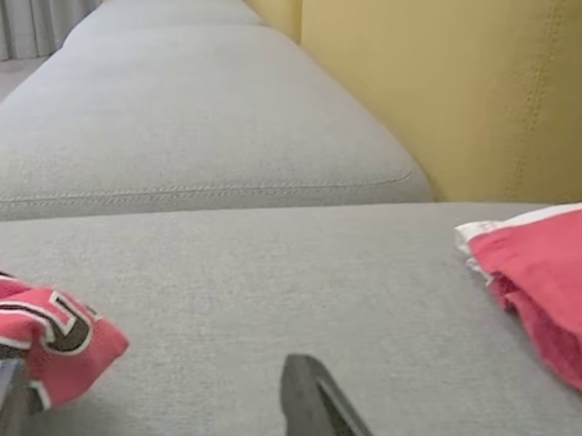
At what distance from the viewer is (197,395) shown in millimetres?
253

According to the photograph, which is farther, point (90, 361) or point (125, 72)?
point (125, 72)

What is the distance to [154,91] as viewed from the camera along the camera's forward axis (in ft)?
2.832

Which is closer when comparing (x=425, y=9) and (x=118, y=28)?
(x=425, y=9)

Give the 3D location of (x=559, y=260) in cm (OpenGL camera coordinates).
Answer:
(12.2, -2.2, -32.6)

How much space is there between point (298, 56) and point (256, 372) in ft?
3.224

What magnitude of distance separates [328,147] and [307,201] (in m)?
0.080

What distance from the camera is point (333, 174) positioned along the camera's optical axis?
668 millimetres

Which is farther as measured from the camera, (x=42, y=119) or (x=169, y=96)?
(x=169, y=96)

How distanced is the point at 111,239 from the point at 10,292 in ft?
0.666

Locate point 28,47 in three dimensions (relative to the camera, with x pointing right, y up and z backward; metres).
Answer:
(-1.463, 0.971, -3.512)

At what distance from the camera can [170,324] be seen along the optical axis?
11.86 inches

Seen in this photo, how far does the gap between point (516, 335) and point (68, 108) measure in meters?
0.635

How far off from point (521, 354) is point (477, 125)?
406 mm

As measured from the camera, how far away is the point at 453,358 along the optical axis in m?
0.297

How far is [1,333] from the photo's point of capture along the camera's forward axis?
0.571 feet

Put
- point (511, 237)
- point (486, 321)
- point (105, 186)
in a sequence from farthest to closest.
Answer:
point (105, 186), point (511, 237), point (486, 321)

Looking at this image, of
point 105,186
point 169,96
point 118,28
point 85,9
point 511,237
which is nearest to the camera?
point 511,237

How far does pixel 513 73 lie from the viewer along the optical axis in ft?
2.071

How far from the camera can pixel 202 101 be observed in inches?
31.91

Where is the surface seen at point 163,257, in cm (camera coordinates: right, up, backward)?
(-7.5, -2.2, -37.2)

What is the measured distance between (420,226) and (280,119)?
349mm

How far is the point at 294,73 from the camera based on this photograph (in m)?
1.003
